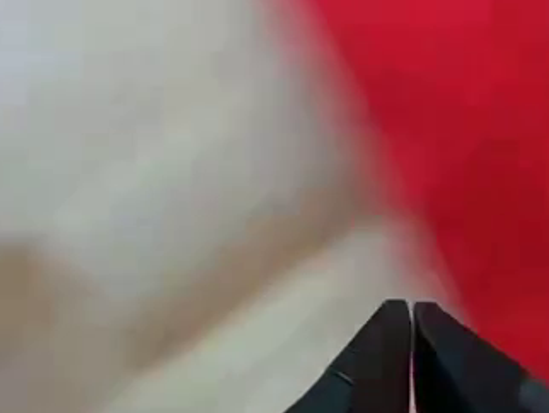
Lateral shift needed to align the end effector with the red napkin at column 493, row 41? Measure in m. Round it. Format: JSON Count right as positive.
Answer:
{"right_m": 0.02}
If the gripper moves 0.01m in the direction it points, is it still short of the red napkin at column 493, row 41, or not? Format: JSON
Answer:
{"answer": true}
